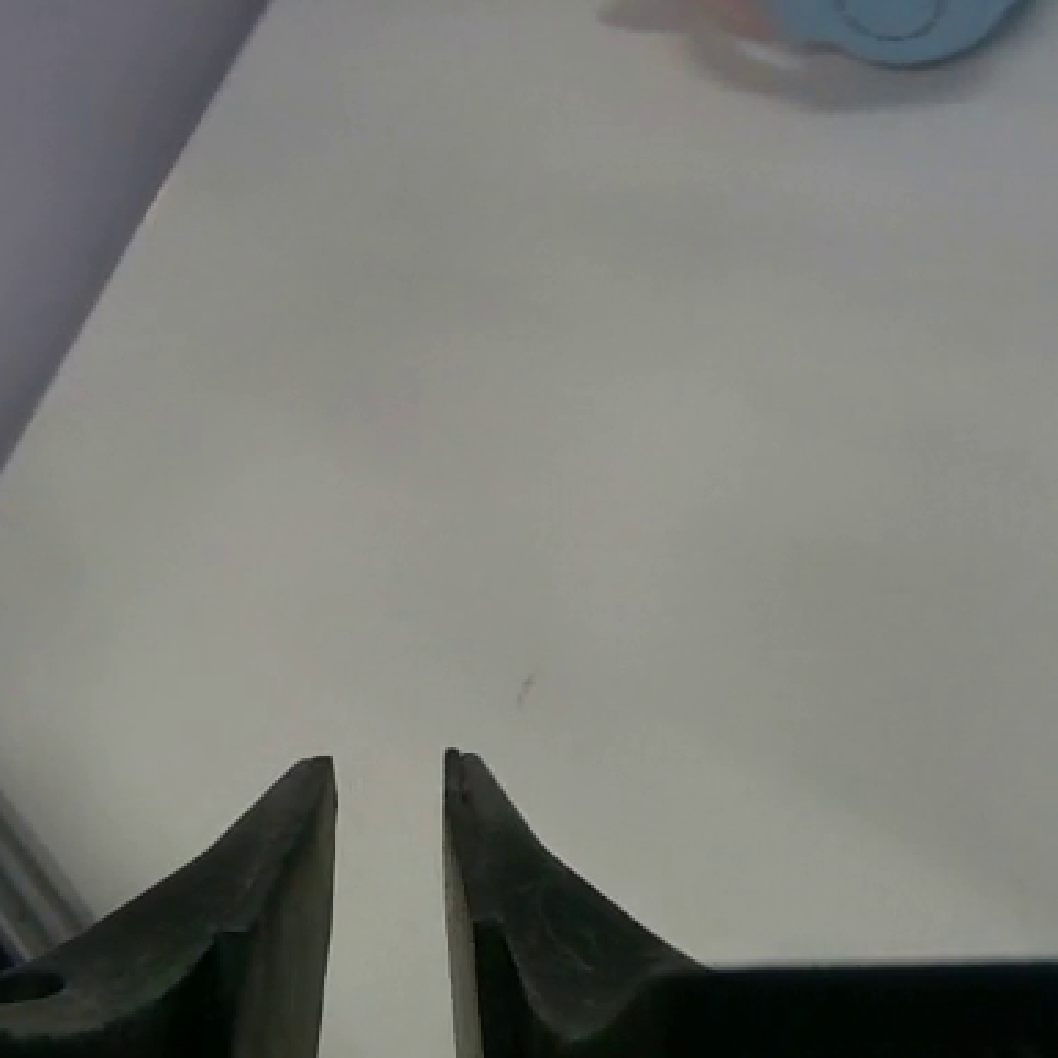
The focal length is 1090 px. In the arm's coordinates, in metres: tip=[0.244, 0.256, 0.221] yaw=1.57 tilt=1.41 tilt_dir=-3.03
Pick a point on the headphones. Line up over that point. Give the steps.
Headphones: at (869, 15)
Going straight down, the gripper lands at: (844, 993)
Offset right in the image ≈ 0.082 m
Offset up in the image ≈ 0.282 m
Image right, in the arm's axes = (cos(yaw), sin(yaw)) = (cos(1.57), sin(1.57)) = (0.001, 1.000)
Image up, in the arm's axes = (-sin(yaw), cos(yaw)) = (-1.000, 0.001)
Move = offset right * image right + offset up * image up = 0.082 * (0.001, 1.000) + 0.282 * (-1.000, 0.001) = (-0.282, 0.082) m
Target = tip + move = (0.244, 0.256) + (-0.282, 0.082) = (-0.038, 0.338) m
Length of the move = sqrt((-0.282)^2 + 0.082^2) = 0.294 m
Lined up before the move (within 0.02 m)? 0.294 >= 0.02, so no
